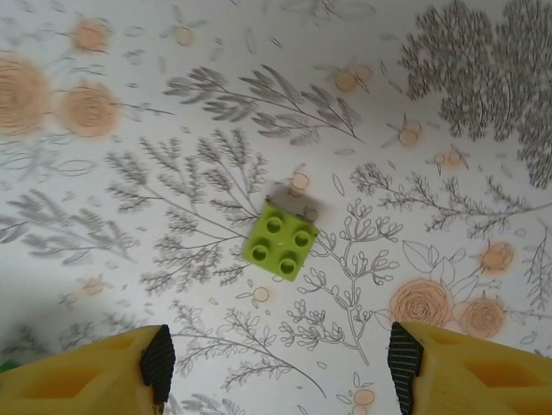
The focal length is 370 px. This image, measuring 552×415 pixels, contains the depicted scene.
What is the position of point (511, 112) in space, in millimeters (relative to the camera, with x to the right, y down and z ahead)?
(136, -55, 207)

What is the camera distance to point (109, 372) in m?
0.07

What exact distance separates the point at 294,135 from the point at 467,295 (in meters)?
0.14

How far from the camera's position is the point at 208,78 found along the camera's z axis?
0.639 feet

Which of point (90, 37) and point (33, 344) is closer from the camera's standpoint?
point (90, 37)

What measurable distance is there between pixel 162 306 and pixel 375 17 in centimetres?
20.1

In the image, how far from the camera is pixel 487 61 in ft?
0.66

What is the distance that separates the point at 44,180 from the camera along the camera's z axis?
0.20 metres

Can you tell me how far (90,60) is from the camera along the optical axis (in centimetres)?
19.0

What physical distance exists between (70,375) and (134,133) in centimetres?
14.9

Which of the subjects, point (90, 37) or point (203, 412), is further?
point (203, 412)

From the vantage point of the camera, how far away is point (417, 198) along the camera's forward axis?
0.694 feet

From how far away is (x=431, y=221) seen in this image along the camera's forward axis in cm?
21.4

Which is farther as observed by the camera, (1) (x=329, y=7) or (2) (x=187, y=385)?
(2) (x=187, y=385)

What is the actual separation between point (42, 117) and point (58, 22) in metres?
0.05

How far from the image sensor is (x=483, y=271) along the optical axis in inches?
8.69

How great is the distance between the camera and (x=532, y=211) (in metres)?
0.22

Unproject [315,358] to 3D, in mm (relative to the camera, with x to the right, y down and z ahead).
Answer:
(24, 92, 222)

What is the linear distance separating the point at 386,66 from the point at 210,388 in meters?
0.21

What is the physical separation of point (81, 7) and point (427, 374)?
221 mm

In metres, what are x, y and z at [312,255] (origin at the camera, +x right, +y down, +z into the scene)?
(0.021, 0.028, 0.213)
